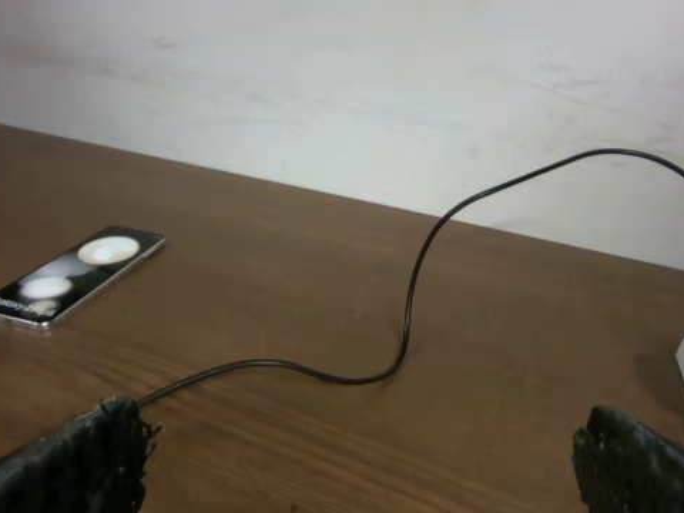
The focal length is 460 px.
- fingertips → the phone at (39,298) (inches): 16
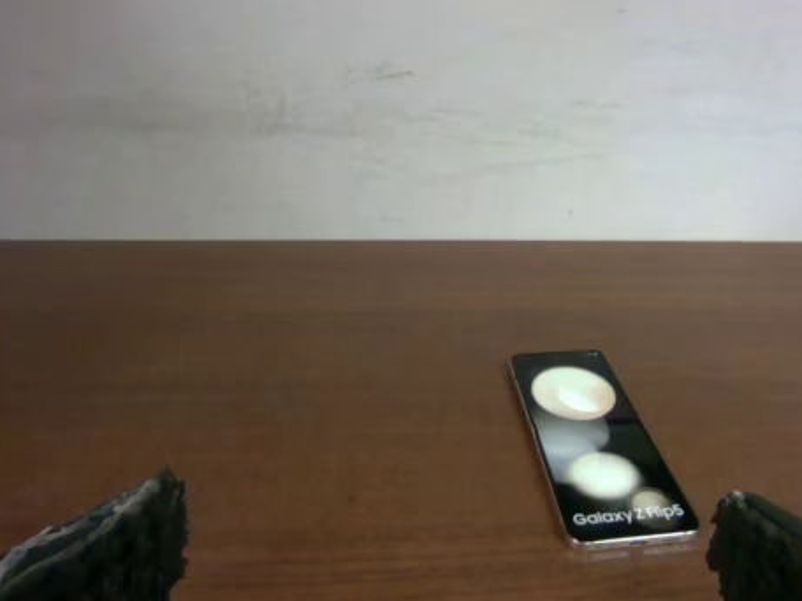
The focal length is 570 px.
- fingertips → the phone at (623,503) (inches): 10
